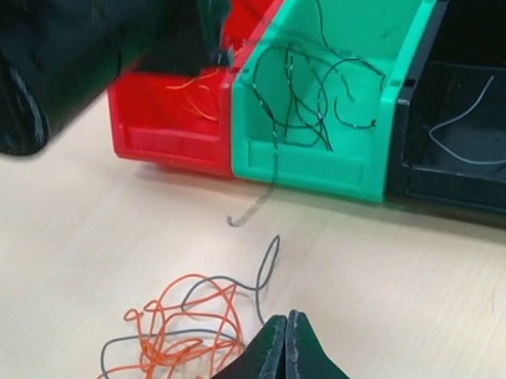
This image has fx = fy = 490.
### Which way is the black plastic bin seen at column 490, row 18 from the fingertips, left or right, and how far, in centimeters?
Right: 14.7 cm.

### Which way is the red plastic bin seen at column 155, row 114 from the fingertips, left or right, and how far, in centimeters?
Left: 12.7 cm.

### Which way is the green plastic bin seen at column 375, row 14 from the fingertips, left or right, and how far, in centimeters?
Right: 6.5 cm.

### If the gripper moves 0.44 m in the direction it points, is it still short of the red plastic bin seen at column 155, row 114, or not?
No.

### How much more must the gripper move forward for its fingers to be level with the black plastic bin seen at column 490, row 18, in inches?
11.7 in.

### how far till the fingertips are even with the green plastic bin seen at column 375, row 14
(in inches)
13.3 in.

